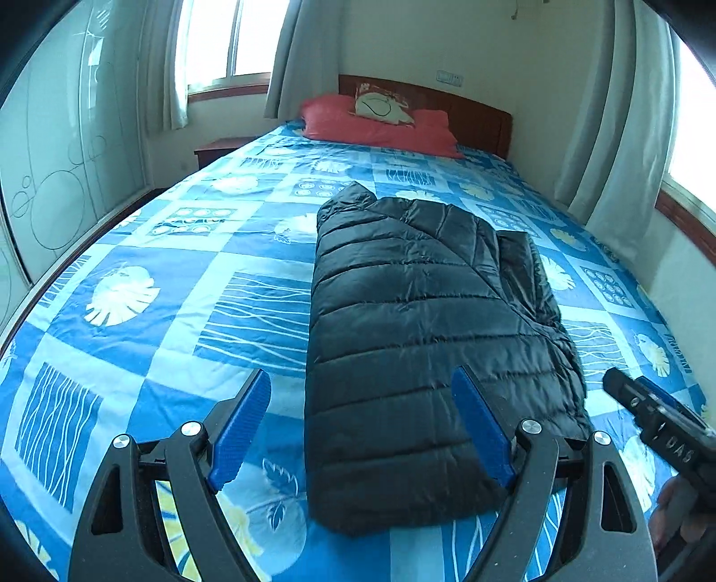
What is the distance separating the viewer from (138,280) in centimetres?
30.1

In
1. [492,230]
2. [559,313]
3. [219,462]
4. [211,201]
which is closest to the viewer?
[219,462]

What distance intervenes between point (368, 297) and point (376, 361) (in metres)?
0.061

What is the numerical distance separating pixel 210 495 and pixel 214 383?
0.210 metres

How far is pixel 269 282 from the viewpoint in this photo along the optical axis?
1.125 feet

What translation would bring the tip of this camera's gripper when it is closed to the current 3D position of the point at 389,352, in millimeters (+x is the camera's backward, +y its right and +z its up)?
(-56, 19, -1)

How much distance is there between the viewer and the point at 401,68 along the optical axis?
1235mm

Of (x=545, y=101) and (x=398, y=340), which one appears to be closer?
(x=398, y=340)

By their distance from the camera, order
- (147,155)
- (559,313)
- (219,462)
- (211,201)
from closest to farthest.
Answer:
(219,462) → (559,313) → (211,201) → (147,155)

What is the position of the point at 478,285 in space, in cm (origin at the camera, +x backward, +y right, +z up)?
(-23.4, 10.7, 1.4)

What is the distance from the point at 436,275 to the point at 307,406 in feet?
0.505

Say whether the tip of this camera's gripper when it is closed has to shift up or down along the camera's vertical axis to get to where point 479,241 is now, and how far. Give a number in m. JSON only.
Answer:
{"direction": "up", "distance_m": 0.101}

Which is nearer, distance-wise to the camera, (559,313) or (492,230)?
(559,313)

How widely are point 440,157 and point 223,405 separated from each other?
135.5 cm

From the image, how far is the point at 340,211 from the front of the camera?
1.140ft

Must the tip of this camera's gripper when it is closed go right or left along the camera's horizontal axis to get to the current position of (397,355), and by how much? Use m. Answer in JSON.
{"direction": "right", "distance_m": 0.024}

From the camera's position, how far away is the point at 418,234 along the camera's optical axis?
0.282 m

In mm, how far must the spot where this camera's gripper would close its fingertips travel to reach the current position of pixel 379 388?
47

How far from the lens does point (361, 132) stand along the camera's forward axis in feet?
3.731

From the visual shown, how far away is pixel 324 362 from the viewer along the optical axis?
0.643 feet

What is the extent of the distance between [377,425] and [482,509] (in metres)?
0.094

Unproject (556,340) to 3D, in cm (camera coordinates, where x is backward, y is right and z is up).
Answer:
(-19.8, 17.4, -3.5)

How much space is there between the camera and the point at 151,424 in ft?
0.584

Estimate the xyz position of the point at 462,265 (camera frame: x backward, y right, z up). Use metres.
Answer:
(-0.251, 0.097, 0.034)

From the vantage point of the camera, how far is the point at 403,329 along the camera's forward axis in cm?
19.9

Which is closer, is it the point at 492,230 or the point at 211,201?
the point at 492,230

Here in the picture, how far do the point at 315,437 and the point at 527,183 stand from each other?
1.564 m
